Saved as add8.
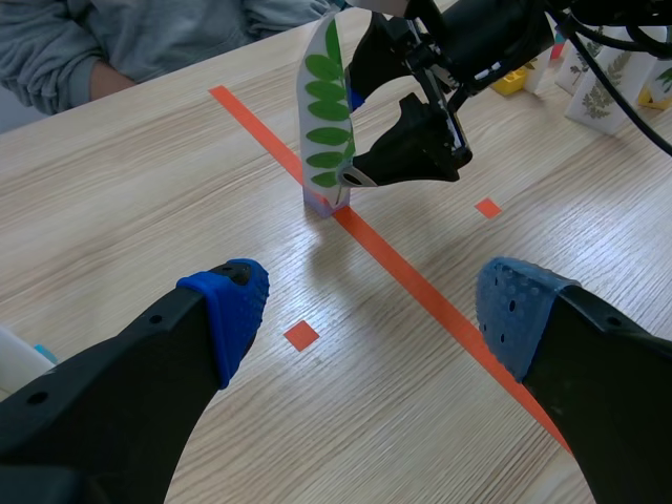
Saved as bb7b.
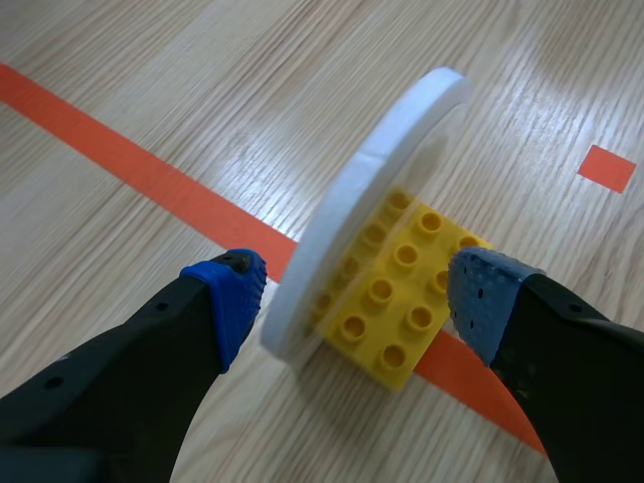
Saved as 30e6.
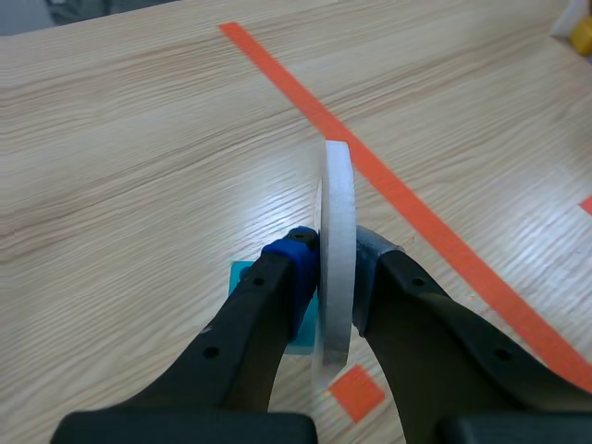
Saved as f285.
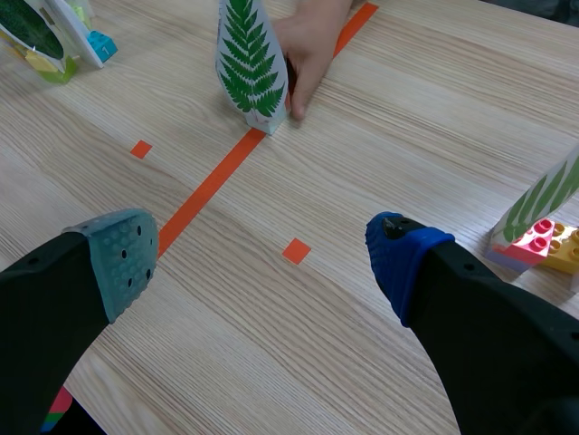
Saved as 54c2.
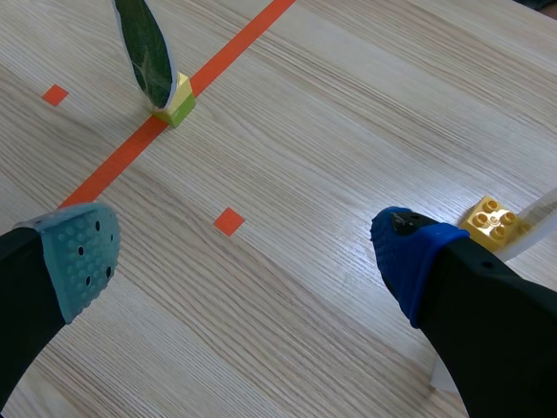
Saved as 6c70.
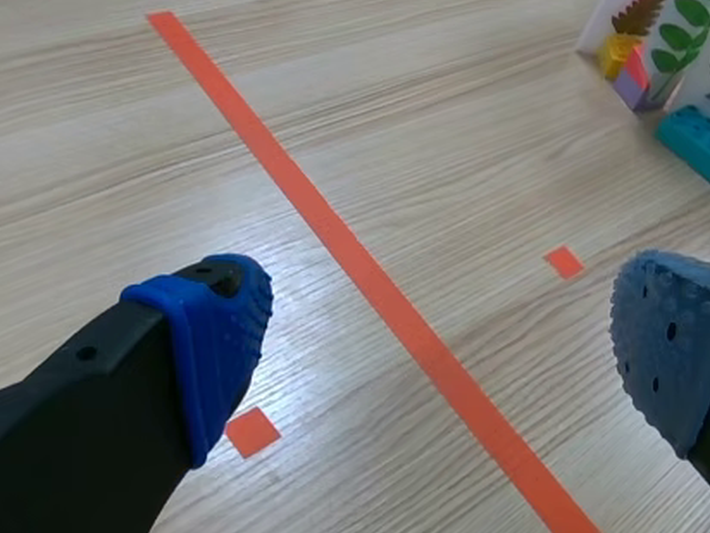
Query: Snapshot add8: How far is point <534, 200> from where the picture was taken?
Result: 16.0 inches
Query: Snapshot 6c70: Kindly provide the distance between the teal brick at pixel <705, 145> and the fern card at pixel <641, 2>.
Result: 5.0 inches
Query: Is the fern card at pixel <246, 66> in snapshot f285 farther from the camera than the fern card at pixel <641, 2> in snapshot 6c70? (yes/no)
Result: no
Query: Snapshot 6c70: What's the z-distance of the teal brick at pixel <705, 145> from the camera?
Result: 19.0 inches
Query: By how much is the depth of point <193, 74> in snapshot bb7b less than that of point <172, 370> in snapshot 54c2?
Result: 1.9 inches
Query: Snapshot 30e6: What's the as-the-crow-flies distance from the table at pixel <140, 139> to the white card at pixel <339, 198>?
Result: 7.7 inches
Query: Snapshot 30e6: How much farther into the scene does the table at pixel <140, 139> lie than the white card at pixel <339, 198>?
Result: 5.4 inches
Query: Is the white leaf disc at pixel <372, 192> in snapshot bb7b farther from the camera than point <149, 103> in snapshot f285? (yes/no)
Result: no
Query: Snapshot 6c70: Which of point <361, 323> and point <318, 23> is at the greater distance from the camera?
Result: point <318, 23>
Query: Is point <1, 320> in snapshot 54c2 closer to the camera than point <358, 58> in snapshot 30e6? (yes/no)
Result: yes
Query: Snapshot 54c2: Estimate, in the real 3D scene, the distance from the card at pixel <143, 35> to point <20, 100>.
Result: 7.1 inches
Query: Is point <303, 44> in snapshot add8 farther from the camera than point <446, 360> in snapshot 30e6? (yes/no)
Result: yes
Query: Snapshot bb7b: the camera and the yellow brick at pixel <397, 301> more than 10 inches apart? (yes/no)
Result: no
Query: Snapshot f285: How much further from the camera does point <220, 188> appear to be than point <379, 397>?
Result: 3.9 inches
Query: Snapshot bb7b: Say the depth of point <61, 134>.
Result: 8.4 inches
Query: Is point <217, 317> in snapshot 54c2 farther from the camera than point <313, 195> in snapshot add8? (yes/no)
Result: no
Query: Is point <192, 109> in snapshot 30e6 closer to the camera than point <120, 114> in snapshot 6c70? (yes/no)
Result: yes
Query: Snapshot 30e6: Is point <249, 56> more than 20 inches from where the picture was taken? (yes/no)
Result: no
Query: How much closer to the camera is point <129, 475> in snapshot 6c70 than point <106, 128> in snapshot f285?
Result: 12.9 inches
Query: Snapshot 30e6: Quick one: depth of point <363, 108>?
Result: 11.6 inches
